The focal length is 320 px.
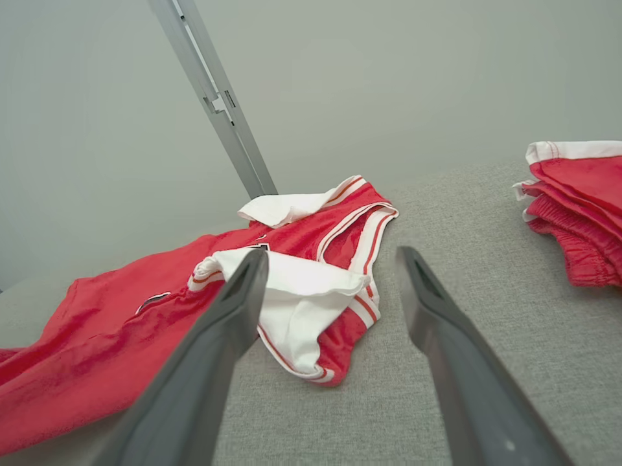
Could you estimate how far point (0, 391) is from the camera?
0.22 m

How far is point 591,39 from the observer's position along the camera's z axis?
55.5 cm

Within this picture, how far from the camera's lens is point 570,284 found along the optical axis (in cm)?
21.2

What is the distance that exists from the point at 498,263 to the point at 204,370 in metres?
0.25

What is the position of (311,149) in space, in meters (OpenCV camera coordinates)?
(0.001, -0.188, 0.723)

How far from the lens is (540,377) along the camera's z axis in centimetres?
17.5

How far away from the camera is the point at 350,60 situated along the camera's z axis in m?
0.61

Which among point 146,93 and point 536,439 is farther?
point 146,93

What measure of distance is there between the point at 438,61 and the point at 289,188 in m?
0.41

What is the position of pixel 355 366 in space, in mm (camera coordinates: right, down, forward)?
(30, 90, 215)

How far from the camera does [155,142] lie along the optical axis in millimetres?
742

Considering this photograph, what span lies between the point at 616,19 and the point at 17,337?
1.07 meters

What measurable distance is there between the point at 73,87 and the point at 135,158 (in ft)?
0.61

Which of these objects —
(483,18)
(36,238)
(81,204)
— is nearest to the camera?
(483,18)

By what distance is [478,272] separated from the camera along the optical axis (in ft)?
0.81

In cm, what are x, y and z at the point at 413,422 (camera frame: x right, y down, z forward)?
(5.8, 10.7, 17.8)

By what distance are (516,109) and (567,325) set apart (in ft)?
1.99

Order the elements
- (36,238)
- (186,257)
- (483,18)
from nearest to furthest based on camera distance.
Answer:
1. (186,257)
2. (483,18)
3. (36,238)

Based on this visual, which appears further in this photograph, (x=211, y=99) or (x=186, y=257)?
(x=211, y=99)

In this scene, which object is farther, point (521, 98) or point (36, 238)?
point (36, 238)

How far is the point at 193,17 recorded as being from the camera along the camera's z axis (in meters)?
0.59

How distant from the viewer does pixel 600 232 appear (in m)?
0.19
